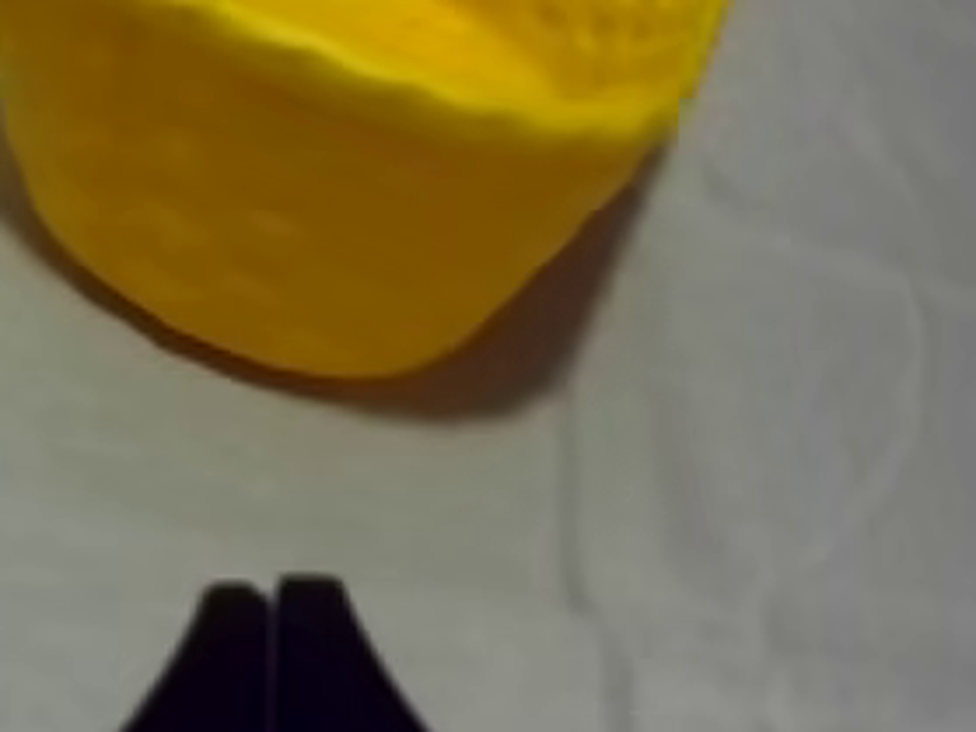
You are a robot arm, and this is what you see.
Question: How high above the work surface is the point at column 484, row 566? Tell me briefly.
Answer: Its height is 0.0 centimeters.

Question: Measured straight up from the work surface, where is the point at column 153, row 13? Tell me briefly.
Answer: It's 10.0 centimeters up.

